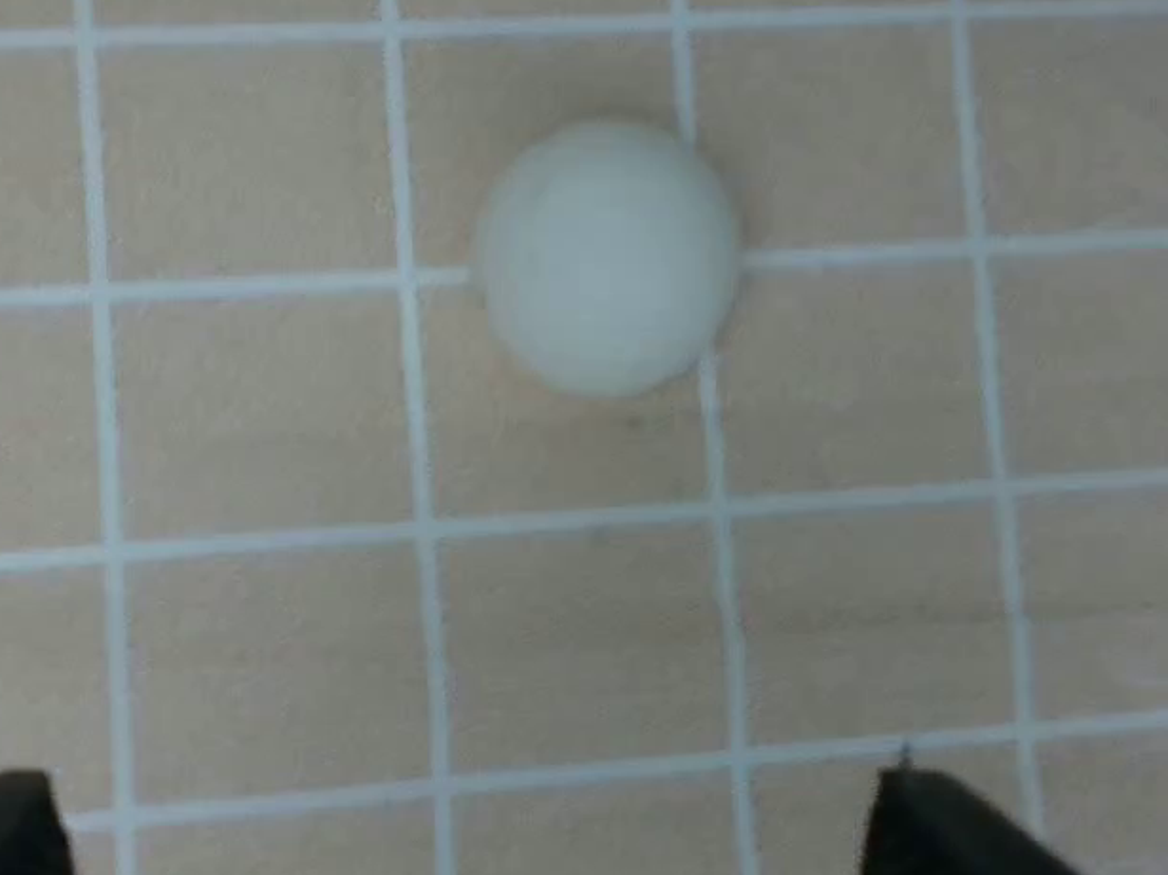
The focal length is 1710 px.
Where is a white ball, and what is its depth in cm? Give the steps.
Position in the image: (608, 224)
Opposite edges: (608, 122), (608, 395)
Span in the image = 395 - 122 = 273 px
Physical span ~ 3.9 cm
Distance = focal length * physical span / span in the image = 1710 * 3.9 / 273 = 24.4 cm
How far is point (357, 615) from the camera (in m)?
0.263
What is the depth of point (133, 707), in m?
0.256
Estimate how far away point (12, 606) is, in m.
0.255
